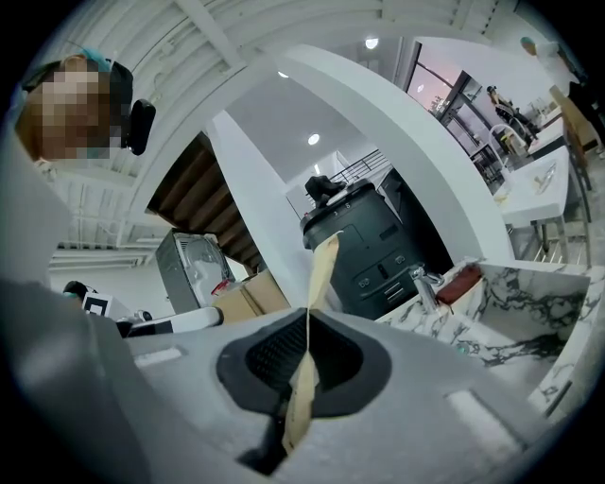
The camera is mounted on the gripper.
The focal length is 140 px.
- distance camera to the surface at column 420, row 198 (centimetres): 58.3
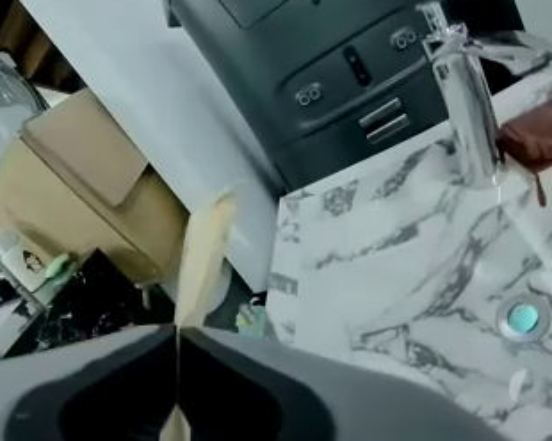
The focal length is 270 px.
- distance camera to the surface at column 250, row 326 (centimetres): 69.1
